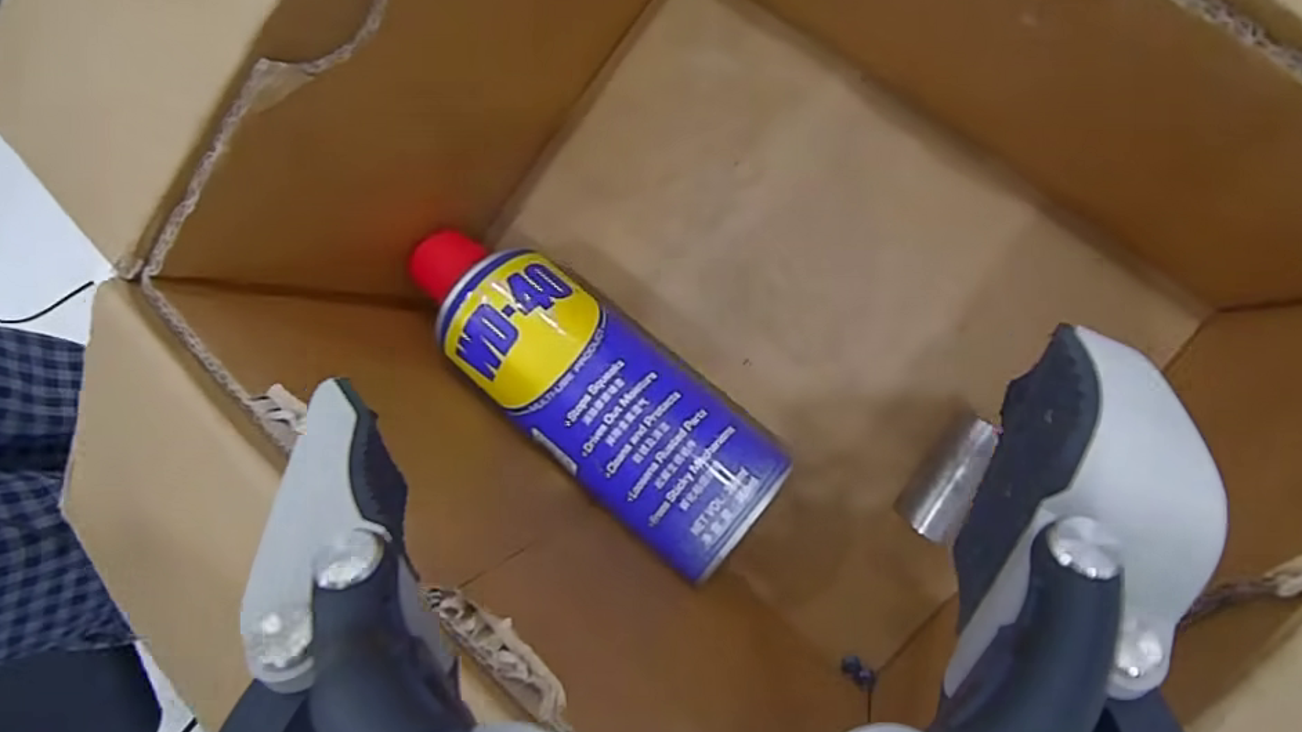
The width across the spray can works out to 6.2cm.
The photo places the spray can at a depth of 25.7cm.
